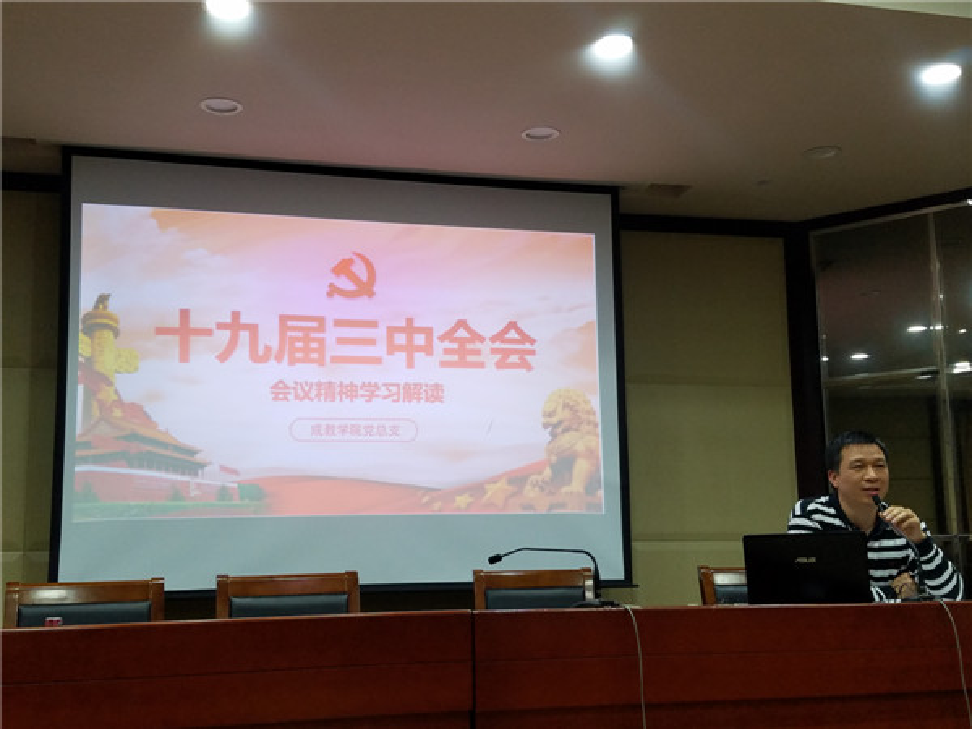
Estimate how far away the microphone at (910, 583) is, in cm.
208.0
